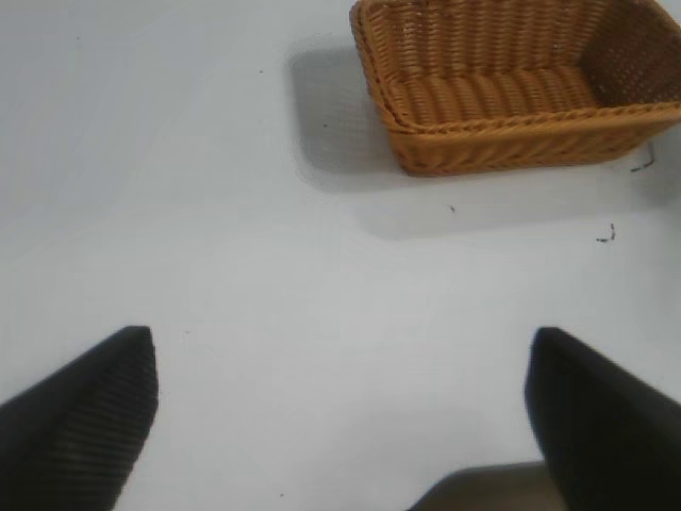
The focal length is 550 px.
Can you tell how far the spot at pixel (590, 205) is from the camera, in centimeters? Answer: 42.9cm
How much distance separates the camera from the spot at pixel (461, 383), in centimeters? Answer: 34.2cm
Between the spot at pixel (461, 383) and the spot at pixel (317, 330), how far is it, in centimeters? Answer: 9.7cm
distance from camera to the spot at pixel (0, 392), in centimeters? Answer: 33.7cm
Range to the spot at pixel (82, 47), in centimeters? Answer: 52.3cm
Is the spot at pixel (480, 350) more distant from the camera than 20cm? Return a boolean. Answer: true
